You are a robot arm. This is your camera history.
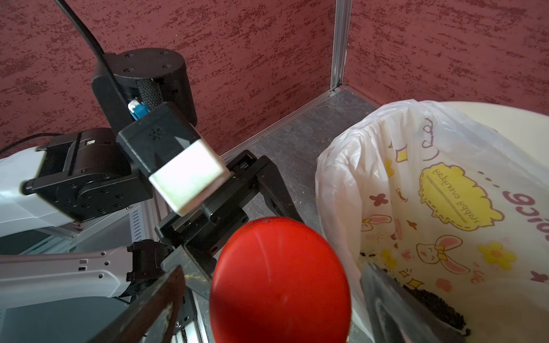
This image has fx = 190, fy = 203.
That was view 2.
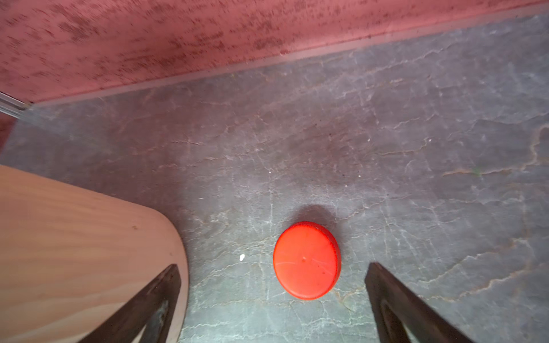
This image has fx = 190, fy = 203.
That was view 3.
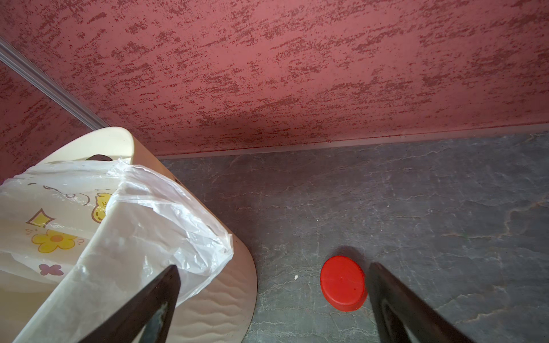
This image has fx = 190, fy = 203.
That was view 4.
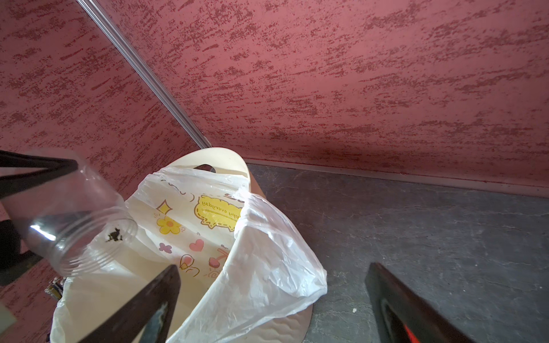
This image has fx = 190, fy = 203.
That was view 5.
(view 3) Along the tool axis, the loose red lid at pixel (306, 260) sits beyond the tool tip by 68 mm.
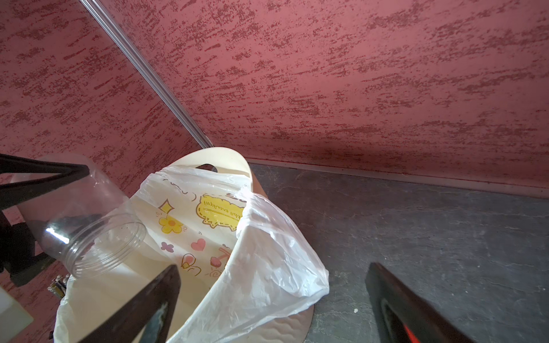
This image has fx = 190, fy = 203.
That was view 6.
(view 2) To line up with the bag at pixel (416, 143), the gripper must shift right.
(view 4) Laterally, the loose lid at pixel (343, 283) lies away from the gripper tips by 106 mm to the right.
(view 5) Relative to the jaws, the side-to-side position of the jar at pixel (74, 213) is 175 mm to the left.
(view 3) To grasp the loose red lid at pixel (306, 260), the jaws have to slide right.
